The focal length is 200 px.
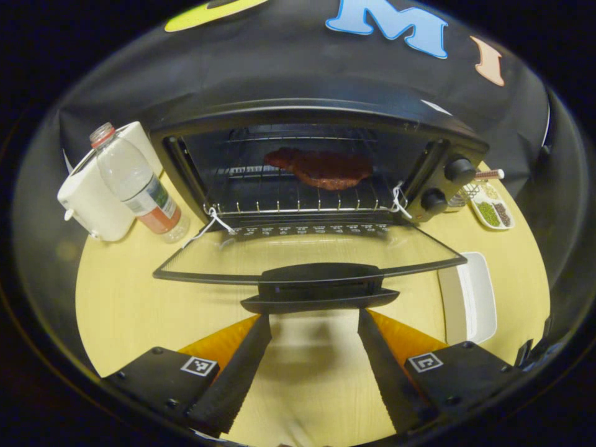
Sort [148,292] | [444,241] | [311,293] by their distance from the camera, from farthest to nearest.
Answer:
1. [444,241]
2. [148,292]
3. [311,293]

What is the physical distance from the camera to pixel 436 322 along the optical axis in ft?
0.602

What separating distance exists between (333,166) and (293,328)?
0.731 feet

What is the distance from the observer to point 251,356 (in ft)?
0.291

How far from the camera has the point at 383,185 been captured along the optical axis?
0.763 feet

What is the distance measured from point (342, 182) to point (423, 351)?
0.205 m

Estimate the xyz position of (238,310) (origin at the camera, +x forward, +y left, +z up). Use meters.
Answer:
(0.205, 0.071, -0.114)

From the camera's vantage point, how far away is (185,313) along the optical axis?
0.198 metres

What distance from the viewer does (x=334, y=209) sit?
235 mm

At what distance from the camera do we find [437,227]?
0.871ft

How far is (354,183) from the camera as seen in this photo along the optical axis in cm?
22.5

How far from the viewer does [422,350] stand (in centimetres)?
6.6

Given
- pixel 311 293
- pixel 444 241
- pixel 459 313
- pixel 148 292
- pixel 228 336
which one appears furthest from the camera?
pixel 444 241

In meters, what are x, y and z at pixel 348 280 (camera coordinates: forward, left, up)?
(0.122, -0.033, -0.042)

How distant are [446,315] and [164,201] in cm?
41.8

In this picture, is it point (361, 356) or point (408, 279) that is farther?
point (408, 279)

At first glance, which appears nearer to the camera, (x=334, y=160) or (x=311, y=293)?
(x=311, y=293)

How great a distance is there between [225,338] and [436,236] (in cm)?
31.1

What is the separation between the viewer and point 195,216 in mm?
285

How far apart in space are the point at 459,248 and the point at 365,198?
0.199m

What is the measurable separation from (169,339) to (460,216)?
519mm

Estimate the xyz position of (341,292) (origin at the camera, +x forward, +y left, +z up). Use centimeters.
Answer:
(12.3, -2.8, -5.2)
